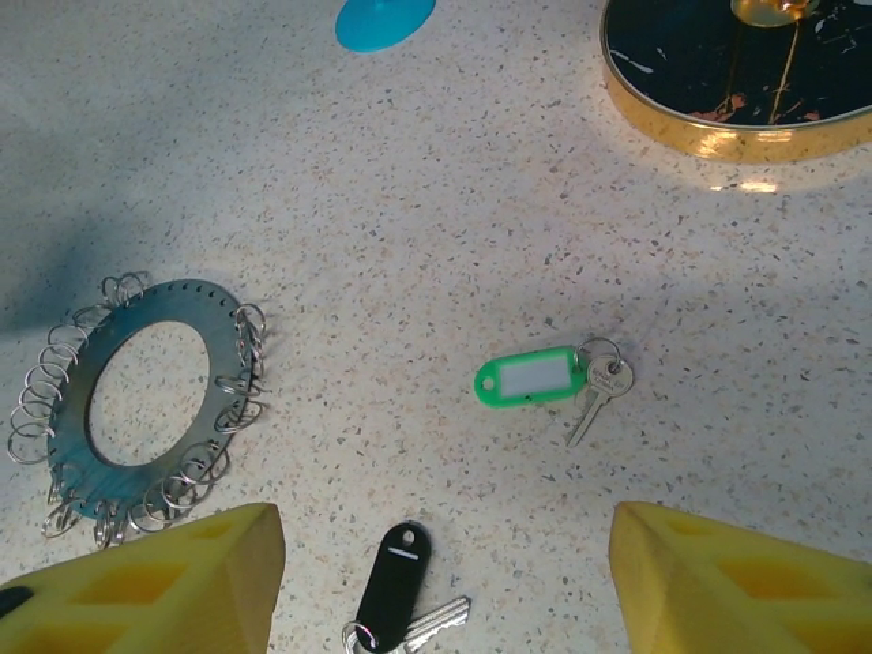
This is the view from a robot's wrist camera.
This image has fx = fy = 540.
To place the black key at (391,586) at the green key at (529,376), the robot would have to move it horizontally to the right in the image.
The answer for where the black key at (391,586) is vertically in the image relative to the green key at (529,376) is down.
